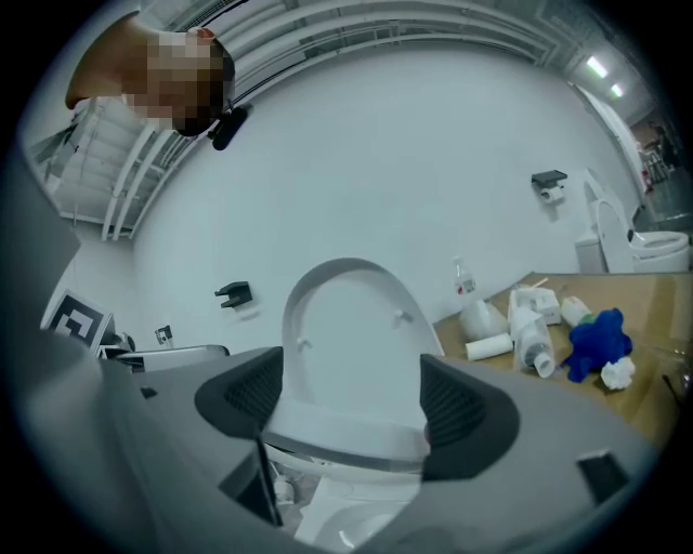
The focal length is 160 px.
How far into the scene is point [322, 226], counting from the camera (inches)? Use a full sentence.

From the look of it, point [322, 226] is 26.2 in from the camera.

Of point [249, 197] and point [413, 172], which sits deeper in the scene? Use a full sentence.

Between point [249, 197] and point [413, 172], the object deeper in the scene is point [249, 197].

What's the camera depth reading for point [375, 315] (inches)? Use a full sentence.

The camera sees point [375, 315] at a depth of 13.7 in.

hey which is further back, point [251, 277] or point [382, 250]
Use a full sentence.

Of point [251, 277] and point [382, 250], the camera is farther from point [251, 277].

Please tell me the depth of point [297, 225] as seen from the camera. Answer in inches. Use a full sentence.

The camera is separated from point [297, 225] by 27.1 in.

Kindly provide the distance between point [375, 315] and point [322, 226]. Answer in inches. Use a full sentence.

A string stretched from point [375, 315] to point [322, 226] would measure 18.2 in.

